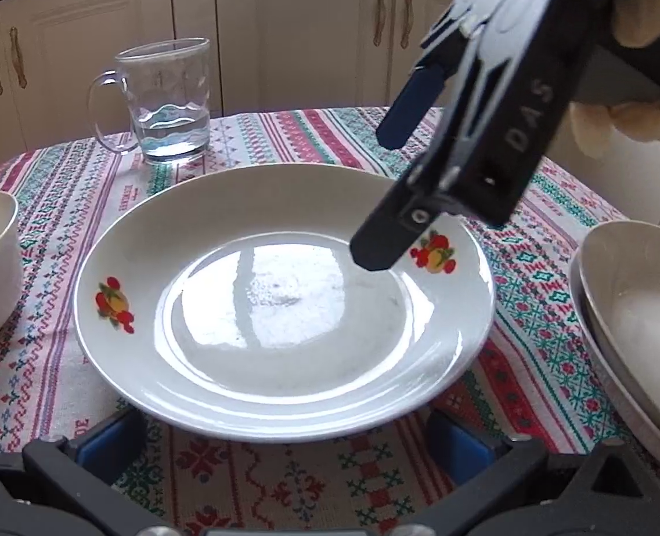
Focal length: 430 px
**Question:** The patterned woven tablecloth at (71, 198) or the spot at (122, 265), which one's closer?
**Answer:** the spot at (122, 265)

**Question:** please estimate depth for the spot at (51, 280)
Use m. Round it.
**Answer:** 0.21 m

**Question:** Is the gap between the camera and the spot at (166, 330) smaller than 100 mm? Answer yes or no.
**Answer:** no

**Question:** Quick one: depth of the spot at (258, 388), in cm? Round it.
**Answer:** 16 cm

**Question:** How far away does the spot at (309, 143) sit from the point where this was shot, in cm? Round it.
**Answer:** 37 cm

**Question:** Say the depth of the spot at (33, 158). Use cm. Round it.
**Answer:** 36 cm

